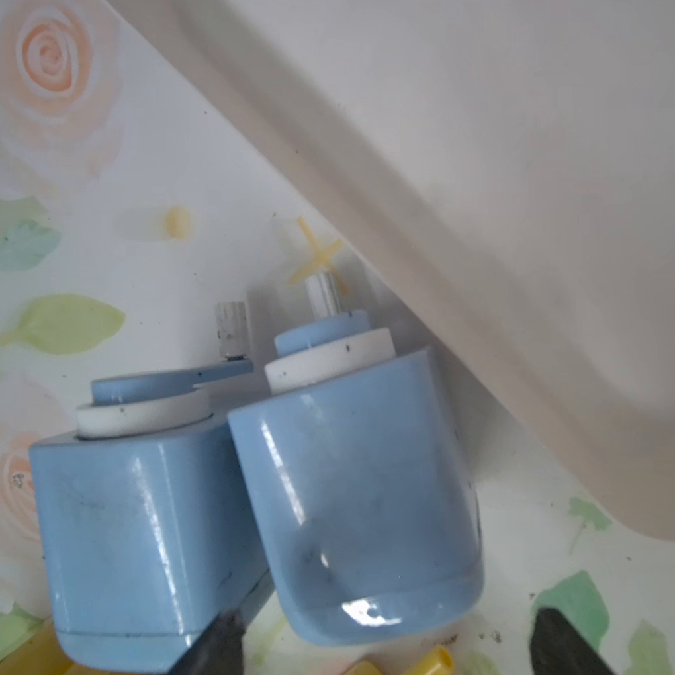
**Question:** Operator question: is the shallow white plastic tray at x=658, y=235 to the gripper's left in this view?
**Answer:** no

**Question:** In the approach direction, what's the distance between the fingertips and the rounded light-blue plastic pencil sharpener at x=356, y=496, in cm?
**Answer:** 2.1 centimetres

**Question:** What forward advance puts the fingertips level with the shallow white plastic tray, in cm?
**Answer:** 9.7 centimetres

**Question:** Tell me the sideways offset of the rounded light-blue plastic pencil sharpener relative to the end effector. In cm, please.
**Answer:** 0.8 centimetres to the left

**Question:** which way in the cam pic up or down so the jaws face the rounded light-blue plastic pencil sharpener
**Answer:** up

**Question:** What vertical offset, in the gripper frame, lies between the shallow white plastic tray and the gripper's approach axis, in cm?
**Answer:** 5.8 centimetres up

